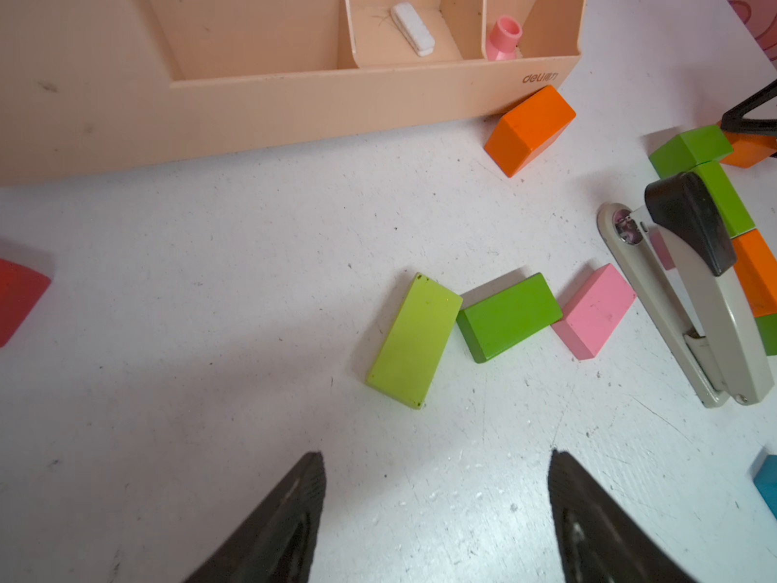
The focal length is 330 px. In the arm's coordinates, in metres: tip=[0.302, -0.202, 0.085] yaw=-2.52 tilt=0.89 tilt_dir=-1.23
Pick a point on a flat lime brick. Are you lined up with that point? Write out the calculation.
Flat lime brick: at (414, 341)
Going straight down, the gripper lands at: (388, 452)
Offset right in the image: about 0.009 m
Offset up in the image: about 0.048 m
Image right, in the arm's axes = (cos(yaw), sin(yaw)) = (cos(-2.52), sin(-2.52)) = (-0.813, -0.582)
Image up, in the arm's axes = (-sin(yaw), cos(yaw)) = (0.582, -0.813)
Move = offset right * image right + offset up * image up = 0.009 * (-0.813, -0.582) + 0.048 * (0.582, -0.813) = (0.021, -0.044) m
Target = tip + move = (0.302, -0.202) + (0.021, -0.044) = (0.323, -0.246) m
Distance to move = sqrt(0.021^2 + (-0.044)^2) = 0.049 m
Lined up (within 0.02 m)? 0.049 >= 0.02, so no
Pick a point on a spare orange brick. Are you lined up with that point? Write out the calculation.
Spare orange brick: at (529, 128)
Going straight down, the gripper lands at: (388, 452)
Offset right in the image: about 0.078 m
Offset up in the image: about 0.181 m
Image right, in the arm's axes = (cos(yaw), sin(yaw)) = (cos(-2.52), sin(-2.52)) = (-0.813, -0.582)
Image up, in the arm's axes = (-sin(yaw), cos(yaw)) = (0.582, -0.813)
Move = offset right * image right + offset up * image up = 0.078 * (-0.813, -0.582) + 0.181 * (0.582, -0.813) = (0.042, -0.193) m
Target = tip + move = (0.302, -0.202) + (0.042, -0.193) = (0.344, -0.395) m
Distance to move = sqrt(0.042^2 + (-0.193)^2) = 0.198 m
Lined up (within 0.02 m)? 0.198 >= 0.02, so no
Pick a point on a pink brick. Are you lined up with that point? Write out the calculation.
Pink brick: at (595, 310)
Going straight down, the gripper lands at: (388, 452)
Offset right in the image: about 0.124 m
Offset up in the image: about 0.074 m
Image right, in the arm's axes = (cos(yaw), sin(yaw)) = (cos(-2.52), sin(-2.52)) = (-0.813, -0.582)
Image up, in the arm's axes = (-sin(yaw), cos(yaw)) = (0.582, -0.813)
Move = offset right * image right + offset up * image up = 0.124 * (-0.813, -0.582) + 0.074 * (0.582, -0.813) = (-0.058, -0.132) m
Target = tip + move = (0.302, -0.202) + (-0.058, -0.132) = (0.244, -0.334) m
Distance to move = sqrt((-0.058)^2 + (-0.132)^2) = 0.144 m
Lined up (within 0.02 m)? 0.144 >= 0.02, so no
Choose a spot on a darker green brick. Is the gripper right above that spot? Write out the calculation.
Darker green brick: at (509, 317)
Going straight down, the gripper lands at: (388, 452)
Offset right in the image: about 0.063 m
Offset up in the image: about 0.063 m
Image right, in the arm's axes = (cos(yaw), sin(yaw)) = (cos(-2.52), sin(-2.52)) = (-0.813, -0.582)
Image up, in the arm's axes = (-sin(yaw), cos(yaw)) = (0.582, -0.813)
Move = offset right * image right + offset up * image up = 0.063 * (-0.813, -0.582) + 0.063 * (0.582, -0.813) = (-0.015, -0.088) m
Target = tip + move = (0.302, -0.202) + (-0.015, -0.088) = (0.287, -0.290) m
Distance to move = sqrt((-0.015)^2 + (-0.088)^2) = 0.089 m
Lined up (within 0.02 m)? 0.089 >= 0.02, so no
